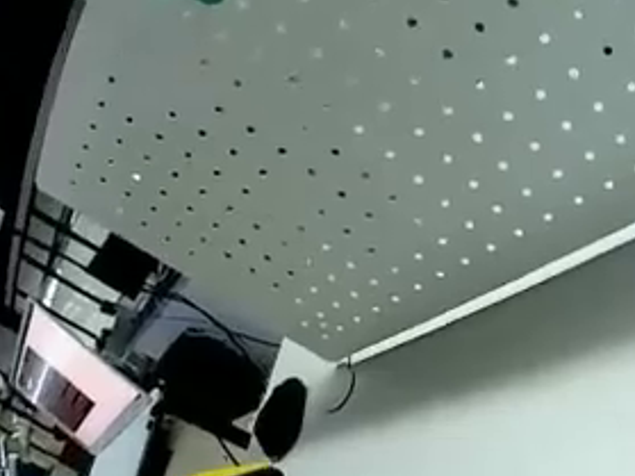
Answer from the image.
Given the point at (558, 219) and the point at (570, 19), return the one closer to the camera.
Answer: Looks like the point at (570, 19).
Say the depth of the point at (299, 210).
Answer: The point at (299, 210) sits about 0.365 m away.
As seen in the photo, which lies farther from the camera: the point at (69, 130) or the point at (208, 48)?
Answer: I'd go with the point at (69, 130).
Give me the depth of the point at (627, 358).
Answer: Roughly 0.244 m.
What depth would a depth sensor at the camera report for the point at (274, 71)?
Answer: Approximately 0.286 m.
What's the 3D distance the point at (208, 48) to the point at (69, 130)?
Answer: That's roughly 0.150 m.
